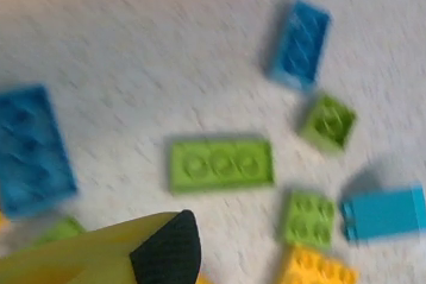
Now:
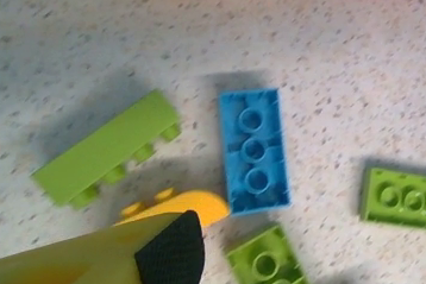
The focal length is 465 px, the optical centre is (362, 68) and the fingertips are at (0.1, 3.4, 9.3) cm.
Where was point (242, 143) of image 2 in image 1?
[11, 145]
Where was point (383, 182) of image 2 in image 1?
[190, 155]
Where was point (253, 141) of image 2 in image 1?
[24, 141]
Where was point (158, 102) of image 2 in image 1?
out of view
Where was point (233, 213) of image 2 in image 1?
[13, 217]
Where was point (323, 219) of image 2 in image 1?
[129, 203]
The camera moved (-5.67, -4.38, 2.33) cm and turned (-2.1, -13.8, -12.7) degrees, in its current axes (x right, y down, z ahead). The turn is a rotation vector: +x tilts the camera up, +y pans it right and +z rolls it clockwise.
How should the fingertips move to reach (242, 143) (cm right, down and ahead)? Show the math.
In image 1: (11, 145)
Lens distortion: small
With the camera's turn undone = (11, 145) rotated by (2.1, 13.8, 12.7) degrees = (157, 62)
Shift in x = 157 − 242 = -85 px
Pixels from centre = 157 − 362 = -205 px
Depth = (focal length × move right − pixels from centre × move ahead) ÷ shift = (465 × (-5.67) − (-205) × 2.33) ÷ (-85) = (-2636.55 − (-477.65)) ÷ (-85) = -2158.9 ÷ (-85) = 25.4 cm
Right of the camera = (x − centre x) × depth ÷ focal length = (242 − 362) × 25.4 ÷ 465 = -6.6 cm
Down from the camera = (y − centre y) × depth ÷ focal length = (143 − 68) × 25.4 ÷ 465 = 4.1 cm
Offset = (right, down, depth) − fingertips = (-6.6, 4.1, 25.4) − (0.1, 3.4, 9.3) = (-6.7, 0.7, 16.1) cm
Would the fingertips close on that exact spot? no
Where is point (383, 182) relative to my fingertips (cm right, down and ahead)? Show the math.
In image 1: (190, 155)
Lens distortion: small
With the camera's turn undone = (190, 155) rotated by (2.1, 13.8, 12.7) degrees = (297, 107)
Shift in x = 297 − 383 = -86 px
Pixels from centre = 297 − 362 = -65 px
Depth = (focal length × move right − pixels from centre × move ahead) ÷ shift = (465 × (-5.67) − (-65) × 2.33) ÷ (-86) = (-2636.55 − (-151.45)) ÷ (-86) = -2485.1 ÷ (-86) = 28.9 cm
Right of the camera = (x − centre x) × depth ÷ focal length = (383 − 362) × 28.9 ÷ 465 = 1.3 cm
Down from the camera = (y − centre y) × depth ÷ focal length = (182 − 68) × 28.9 ÷ 465 = 7.1 cm
Offset = (right, down, depth) − fingertips = (1.3, 7.1, 28.9) − (0.1, 3.4, 9.3) = (1.2, 3.7, 19.6) cm
Would the fingertips close on that exact spot? no
